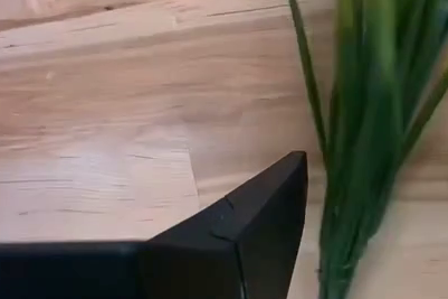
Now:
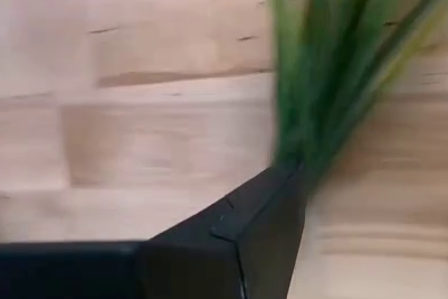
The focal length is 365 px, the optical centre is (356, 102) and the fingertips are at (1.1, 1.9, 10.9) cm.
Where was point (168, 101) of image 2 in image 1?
[2, 55]
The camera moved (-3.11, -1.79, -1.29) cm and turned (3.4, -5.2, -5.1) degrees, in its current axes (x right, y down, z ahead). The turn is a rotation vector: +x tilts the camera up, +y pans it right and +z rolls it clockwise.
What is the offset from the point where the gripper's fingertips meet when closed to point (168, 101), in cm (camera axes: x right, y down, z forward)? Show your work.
Match in image 1: (2, 55)
Lens distortion: small
Without the rotation = (2, 55) rotated by (-3.4, 5.2, 5.1) degrees = (68, 52)
Shift in x = 68 - 168 = -100 px
Pixels from centre = 68 - 356 = -288 px
Depth = (focal length · move right - pixels from centre · move ahead) / shift = (365 · (-3.11) - (-288) · (-1.29)) / (-100) = (-1135.15 - 371.52) / (-100) = -1506.67 / (-100) = 15.1 cm
Right of the camera = (x - centre x) · depth / focal length = (168 - 356) · 15.1 / 365 = -7.8 cm
Down from the camera = (y - centre y) · depth / focal length = (101 - 102) · 15.1 / 365 = 0.0 cm
Offset = (right, down, depth) - fingertips = (-7.8, 0.0, 15.1) - (1.1, 1.9, 10.9) = (-8.9, -1.9, 4.2) cm
Between the fingers? no
